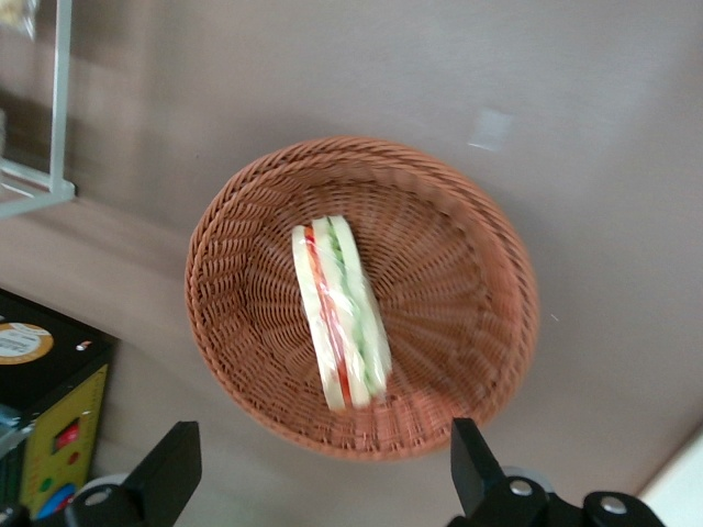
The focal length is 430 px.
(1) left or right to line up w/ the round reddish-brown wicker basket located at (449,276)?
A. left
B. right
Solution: B.
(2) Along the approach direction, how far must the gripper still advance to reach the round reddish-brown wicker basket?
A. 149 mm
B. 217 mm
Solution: B.
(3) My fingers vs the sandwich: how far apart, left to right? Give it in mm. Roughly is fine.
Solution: right: 4 mm
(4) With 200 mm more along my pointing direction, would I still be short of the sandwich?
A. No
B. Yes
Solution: A.
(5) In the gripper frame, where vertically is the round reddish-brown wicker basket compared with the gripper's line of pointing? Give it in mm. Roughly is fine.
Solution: up: 11 mm
